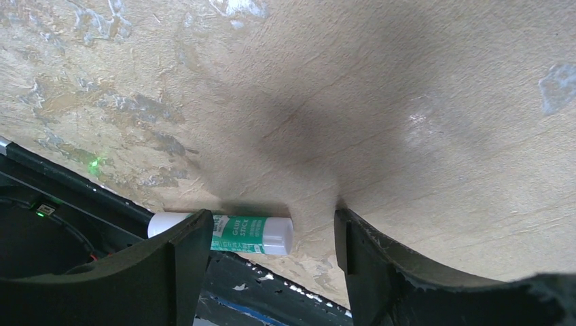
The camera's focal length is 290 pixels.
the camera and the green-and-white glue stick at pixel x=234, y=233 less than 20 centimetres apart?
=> Yes.
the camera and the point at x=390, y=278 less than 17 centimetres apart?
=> Yes.
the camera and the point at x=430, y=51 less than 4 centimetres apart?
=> No.
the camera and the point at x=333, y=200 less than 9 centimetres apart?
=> No.
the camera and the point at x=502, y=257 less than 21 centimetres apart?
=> Yes.
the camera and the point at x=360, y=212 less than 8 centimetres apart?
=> No.
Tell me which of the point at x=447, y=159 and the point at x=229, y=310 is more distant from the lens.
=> The point at x=229, y=310.
